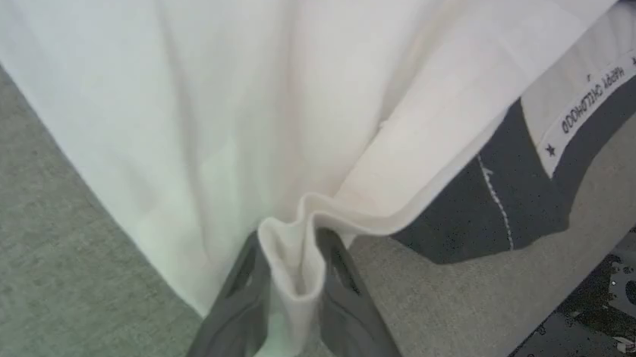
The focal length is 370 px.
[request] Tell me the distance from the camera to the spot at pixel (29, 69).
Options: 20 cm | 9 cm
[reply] 9 cm
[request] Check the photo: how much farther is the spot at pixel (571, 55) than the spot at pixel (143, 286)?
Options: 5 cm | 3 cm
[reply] 5 cm
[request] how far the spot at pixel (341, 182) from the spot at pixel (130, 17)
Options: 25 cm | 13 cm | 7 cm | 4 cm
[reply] 7 cm
